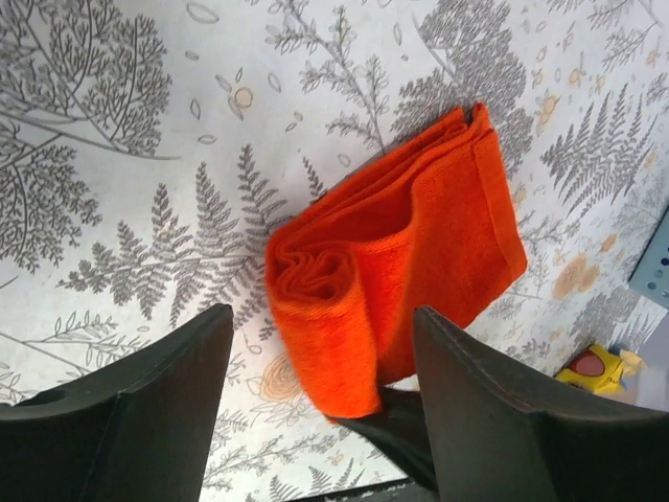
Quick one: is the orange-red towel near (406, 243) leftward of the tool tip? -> No.
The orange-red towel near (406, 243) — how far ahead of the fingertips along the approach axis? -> 2.6 in.
